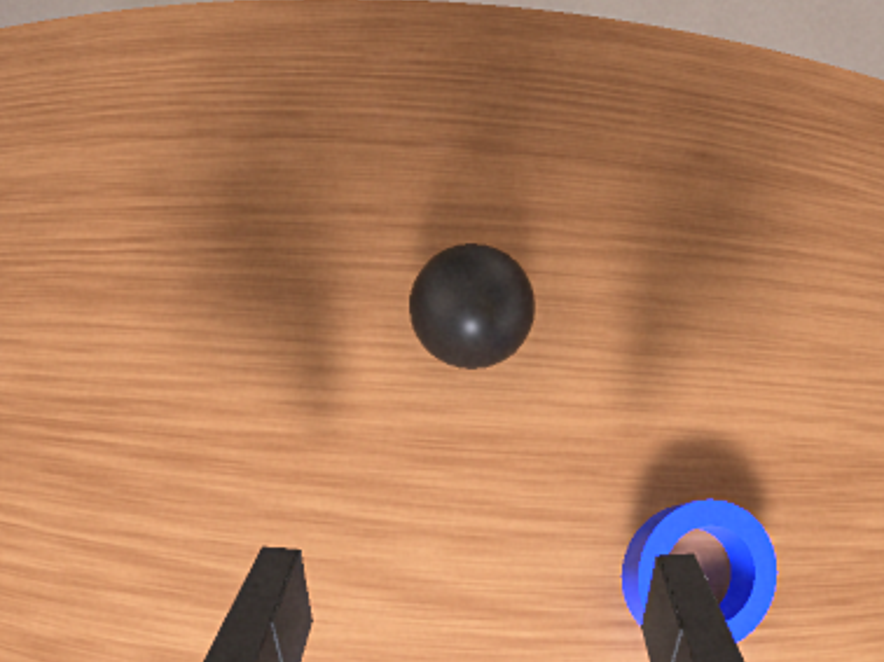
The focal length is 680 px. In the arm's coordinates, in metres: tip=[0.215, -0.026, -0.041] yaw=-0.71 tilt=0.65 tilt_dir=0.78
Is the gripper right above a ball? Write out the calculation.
Ball: pixel (471, 305)
Where the gripper would land, going straight down: (466, 581)
Error right in the image ≈ -0.003 m
Error up in the image ≈ 0.078 m
Image right, in the arm's axes = (cos(yaw), sin(yaw)) = (cos(-0.71), sin(-0.71)) = (0.758, -0.652)
Image up, in the arm's axes = (-sin(yaw), cos(yaw)) = (0.652, 0.758)
Move = error right × image right + error up × image up = -0.003 × (0.758, -0.652) + 0.078 × (0.652, 0.758) = (0.049, 0.061) m
New position = tip + move = (0.215, -0.026) + (0.049, 0.061) = (0.264, 0.035) m
Distance to move = √(0.049² + 0.061²) = 0.078 m
Lined up (within 0.02 m)? 0.078 ≥ 0.02, so no
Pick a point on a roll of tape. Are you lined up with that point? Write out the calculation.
Roll of tape: pixel (740, 550)
Where the gripper would land, going straight down: (466, 581)
Error right in the image ≈ 0.089 m
Error up in the image ≈ 0.009 m
Image right, in the arm's axes = (cos(yaw), sin(yaw)) = (cos(-0.71), sin(-0.71)) = (0.758, -0.652)
Image up, in the arm's axes = (-sin(yaw), cos(yaw)) = (0.652, 0.758)
Move = error right × image right + error up × image up = 0.089 × (0.758, -0.652) + 0.009 × (0.652, 0.758) = (0.073, -0.051) m
New position = tip + move = (0.215, -0.026) + (0.073, -0.051) = (0.288, -0.077) m
Distance to move = √(0.073² + (-0.051)²) = 0.089 m
Lined up (within 0.02 m)? 0.089 ≥ 0.02, so no
